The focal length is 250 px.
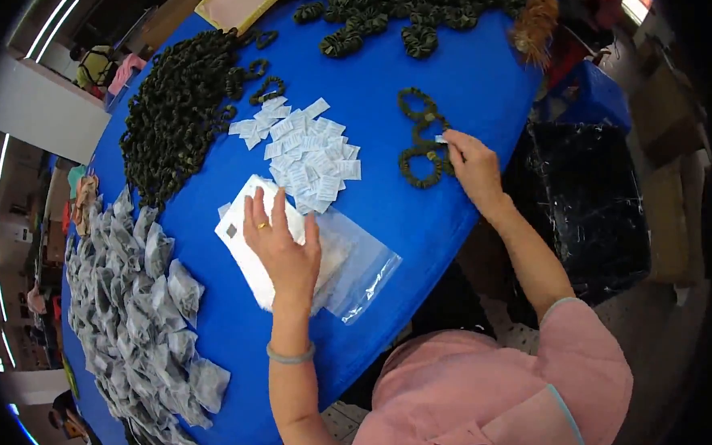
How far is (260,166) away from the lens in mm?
452

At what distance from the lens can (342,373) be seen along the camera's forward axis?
1.173 ft

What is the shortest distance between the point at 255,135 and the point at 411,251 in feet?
1.244

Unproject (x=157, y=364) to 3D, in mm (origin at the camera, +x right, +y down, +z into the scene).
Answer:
(-446, 324, 351)

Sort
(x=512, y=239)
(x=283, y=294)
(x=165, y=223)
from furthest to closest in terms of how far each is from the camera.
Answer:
(x=165, y=223)
(x=512, y=239)
(x=283, y=294)

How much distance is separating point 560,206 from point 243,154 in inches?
41.60

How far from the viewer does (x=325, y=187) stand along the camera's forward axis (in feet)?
1.307

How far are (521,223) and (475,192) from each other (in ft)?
0.299

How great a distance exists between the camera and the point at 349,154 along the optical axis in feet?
1.343

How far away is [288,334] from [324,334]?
0.111m

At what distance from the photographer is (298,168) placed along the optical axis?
413mm

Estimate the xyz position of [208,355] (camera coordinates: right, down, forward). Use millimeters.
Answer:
(-313, 286, 402)

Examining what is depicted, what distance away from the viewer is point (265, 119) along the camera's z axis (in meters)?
0.454

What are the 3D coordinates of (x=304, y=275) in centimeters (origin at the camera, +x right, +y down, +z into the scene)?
(-6.2, 6.4, 29.0)

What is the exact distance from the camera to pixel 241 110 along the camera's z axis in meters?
0.483

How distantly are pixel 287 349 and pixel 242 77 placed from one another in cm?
60.6

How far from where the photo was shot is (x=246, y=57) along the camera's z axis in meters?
0.511

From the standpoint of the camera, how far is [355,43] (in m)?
0.437

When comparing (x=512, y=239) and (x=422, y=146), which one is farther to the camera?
(x=422, y=146)

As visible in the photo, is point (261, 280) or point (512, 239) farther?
point (261, 280)

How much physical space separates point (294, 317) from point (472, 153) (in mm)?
337

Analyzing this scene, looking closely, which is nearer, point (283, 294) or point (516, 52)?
point (283, 294)

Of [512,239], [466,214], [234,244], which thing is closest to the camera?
[512,239]
